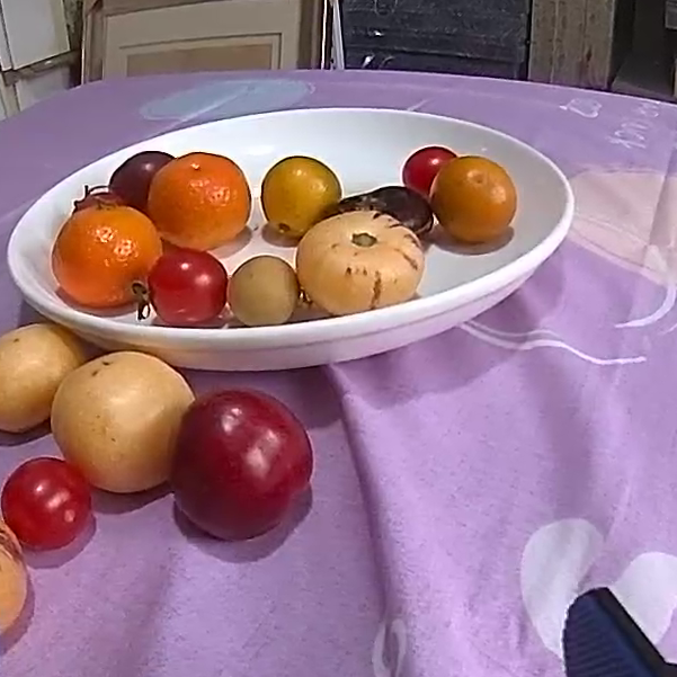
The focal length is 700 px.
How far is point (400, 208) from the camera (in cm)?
28.7
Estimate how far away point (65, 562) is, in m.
0.196
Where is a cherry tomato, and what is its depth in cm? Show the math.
Pixel: (49, 493)
Endpoints: (19, 466), (75, 539)
Span in the image = √((75 - 19)² + (539 - 466)²) = 92 px
True span ≈ 2.7 cm
Depth = focal length · true span / span in the image = 700 · 2.7 / 92 = 20.5 cm
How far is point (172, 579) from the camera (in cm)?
18.7
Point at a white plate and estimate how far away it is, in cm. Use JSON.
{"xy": [367, 148], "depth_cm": 38.7}
